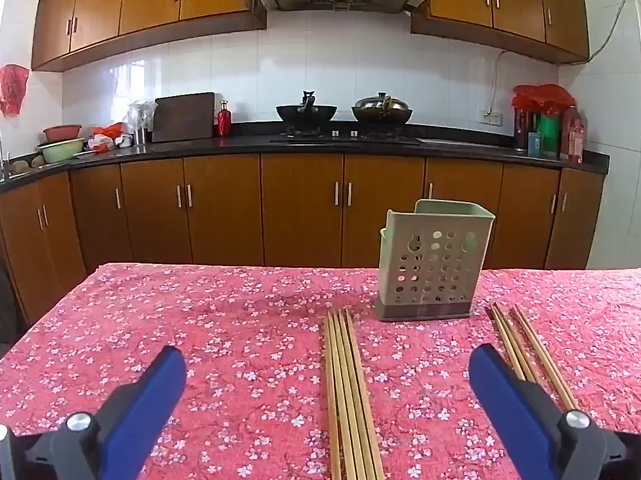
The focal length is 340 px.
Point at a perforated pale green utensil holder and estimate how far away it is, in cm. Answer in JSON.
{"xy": [434, 261], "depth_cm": 38.1}
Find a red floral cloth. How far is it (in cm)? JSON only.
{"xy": [231, 336], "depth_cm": 36.6}
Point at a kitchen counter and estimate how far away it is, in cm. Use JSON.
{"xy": [331, 145], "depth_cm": 142.5}
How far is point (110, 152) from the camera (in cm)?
161.4
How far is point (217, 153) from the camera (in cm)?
142.2
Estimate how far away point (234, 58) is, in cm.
174.7
